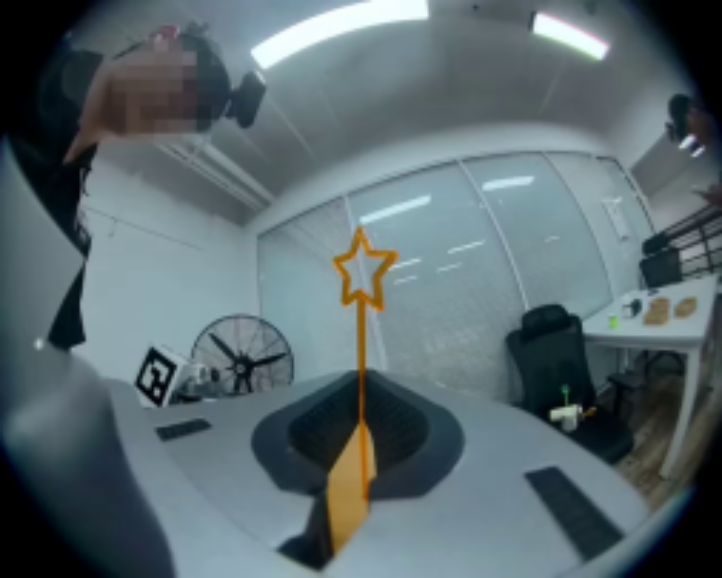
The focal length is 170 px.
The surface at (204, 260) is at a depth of 4.1 feet.
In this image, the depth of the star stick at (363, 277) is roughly 4.2 feet.
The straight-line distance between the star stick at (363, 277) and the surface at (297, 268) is 2.1 feet.
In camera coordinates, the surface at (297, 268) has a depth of 4.9 feet.
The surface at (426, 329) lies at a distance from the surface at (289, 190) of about 6.5 feet.
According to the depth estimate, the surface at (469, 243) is 3.6 feet from the camera.
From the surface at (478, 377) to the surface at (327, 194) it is 6.5 feet.
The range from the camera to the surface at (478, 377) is 3.1 feet.
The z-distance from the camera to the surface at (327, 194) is 5.0 feet.
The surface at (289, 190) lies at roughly 5.6 feet from the camera.
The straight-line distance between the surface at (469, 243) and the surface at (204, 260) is 7.4 feet.
